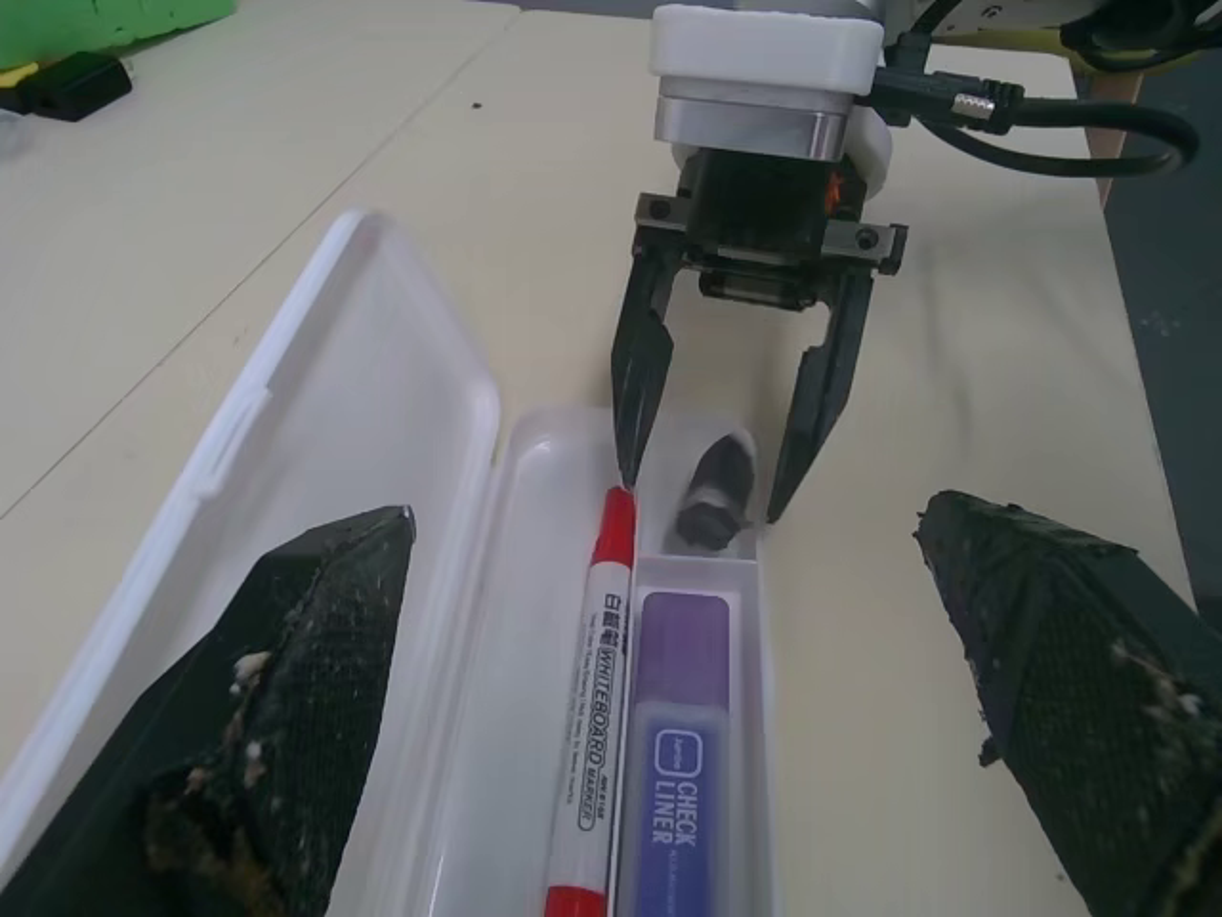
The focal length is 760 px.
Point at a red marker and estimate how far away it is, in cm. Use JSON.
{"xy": [579, 860], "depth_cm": 17.1}
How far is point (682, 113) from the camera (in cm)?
16.0
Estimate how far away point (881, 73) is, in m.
0.161
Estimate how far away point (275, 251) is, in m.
0.397
